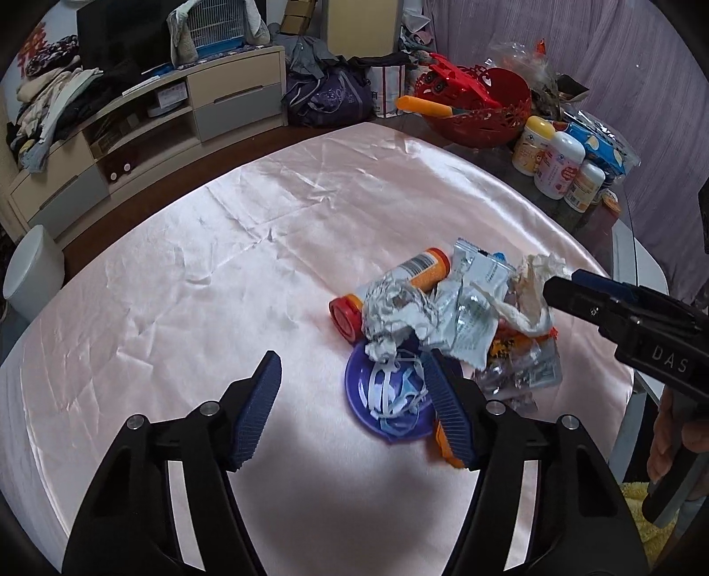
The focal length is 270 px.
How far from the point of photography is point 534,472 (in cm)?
12.9

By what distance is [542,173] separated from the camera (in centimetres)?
32.2

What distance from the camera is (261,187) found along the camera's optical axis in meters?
0.283

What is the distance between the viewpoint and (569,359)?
0.593 ft

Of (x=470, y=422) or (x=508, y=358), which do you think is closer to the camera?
(x=470, y=422)

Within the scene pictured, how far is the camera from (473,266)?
7.73 inches

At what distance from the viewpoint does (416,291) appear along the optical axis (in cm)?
15.6

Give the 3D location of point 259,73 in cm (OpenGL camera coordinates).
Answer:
(-44.7, 98.6, -92.9)

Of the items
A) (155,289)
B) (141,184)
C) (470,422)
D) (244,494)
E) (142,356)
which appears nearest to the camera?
(470,422)

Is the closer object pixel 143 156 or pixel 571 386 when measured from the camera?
pixel 571 386

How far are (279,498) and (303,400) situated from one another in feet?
0.224

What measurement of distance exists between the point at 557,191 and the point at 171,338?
51.1cm

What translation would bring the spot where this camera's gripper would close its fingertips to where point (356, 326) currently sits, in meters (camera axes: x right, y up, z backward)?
(0.001, 0.009, -0.038)

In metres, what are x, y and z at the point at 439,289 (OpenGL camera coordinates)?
(0.059, -0.003, -0.187)

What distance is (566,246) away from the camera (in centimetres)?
23.9

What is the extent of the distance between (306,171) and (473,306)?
0.799ft

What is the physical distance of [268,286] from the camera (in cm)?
20.8

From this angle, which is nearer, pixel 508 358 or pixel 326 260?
pixel 508 358

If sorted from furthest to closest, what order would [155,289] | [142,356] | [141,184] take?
[141,184], [155,289], [142,356]

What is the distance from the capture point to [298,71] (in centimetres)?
105.0

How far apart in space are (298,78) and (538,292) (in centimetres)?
148.1

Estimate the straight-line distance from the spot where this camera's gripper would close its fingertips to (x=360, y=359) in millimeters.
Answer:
39

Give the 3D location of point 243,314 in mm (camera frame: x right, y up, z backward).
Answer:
(-84, -22, -193)

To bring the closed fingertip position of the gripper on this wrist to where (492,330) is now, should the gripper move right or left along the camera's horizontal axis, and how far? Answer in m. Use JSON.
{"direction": "right", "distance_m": 0.083}

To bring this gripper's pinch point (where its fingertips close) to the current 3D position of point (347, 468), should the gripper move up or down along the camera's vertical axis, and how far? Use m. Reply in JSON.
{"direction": "down", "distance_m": 0.075}

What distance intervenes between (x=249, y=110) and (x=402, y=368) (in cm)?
136.5

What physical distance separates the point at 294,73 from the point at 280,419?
1498mm
